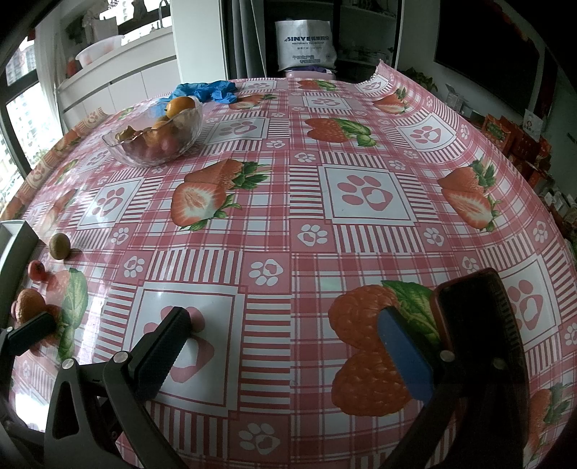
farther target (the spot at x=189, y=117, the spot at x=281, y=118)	The spot at x=281, y=118.
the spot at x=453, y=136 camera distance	19.5 cm.
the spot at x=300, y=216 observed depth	15.9 cm.
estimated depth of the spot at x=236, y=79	40.8 cm.
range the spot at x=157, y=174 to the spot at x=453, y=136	35.7 cm.
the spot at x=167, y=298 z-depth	12.1 cm.
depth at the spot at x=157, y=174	20.1 cm.
